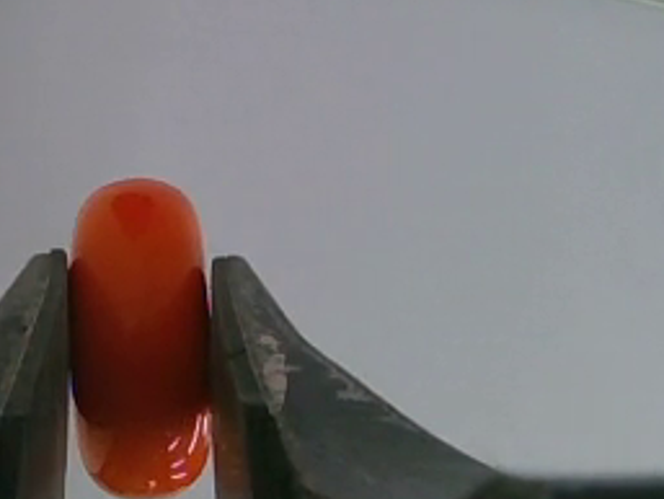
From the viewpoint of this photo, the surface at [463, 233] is 912 millimeters away.
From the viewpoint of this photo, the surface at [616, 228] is 958 millimeters away.
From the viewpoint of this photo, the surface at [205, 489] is 834 millimeters away.
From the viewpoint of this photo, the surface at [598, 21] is 958 millimeters away.
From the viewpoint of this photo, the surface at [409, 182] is 897 millimeters away.
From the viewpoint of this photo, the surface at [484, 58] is 922 millimeters away.
